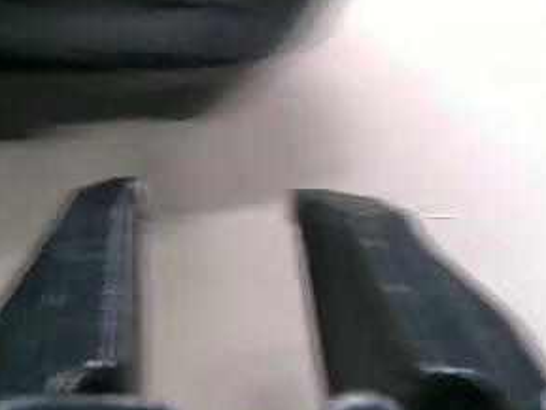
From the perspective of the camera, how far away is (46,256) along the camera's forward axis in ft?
0.260

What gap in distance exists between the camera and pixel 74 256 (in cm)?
7.9

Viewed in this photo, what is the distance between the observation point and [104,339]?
0.068 meters

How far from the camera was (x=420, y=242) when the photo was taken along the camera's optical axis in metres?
0.088

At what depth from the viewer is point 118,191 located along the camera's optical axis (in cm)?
10.4

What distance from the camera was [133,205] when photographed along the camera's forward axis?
99mm

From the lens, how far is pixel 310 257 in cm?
10.4

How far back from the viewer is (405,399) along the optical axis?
0.238 feet

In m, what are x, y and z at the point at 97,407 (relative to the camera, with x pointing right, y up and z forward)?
(-0.015, -0.017, 0.063)

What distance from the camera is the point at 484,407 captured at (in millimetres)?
74
